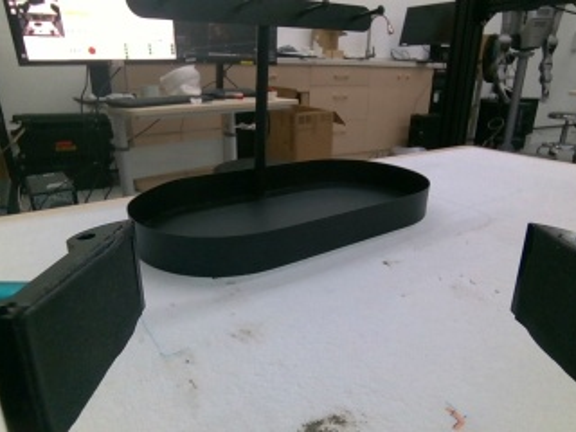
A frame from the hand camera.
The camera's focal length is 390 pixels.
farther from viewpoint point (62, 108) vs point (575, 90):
Point (575, 90).
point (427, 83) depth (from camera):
3.30 m.
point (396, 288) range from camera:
0.25 m.
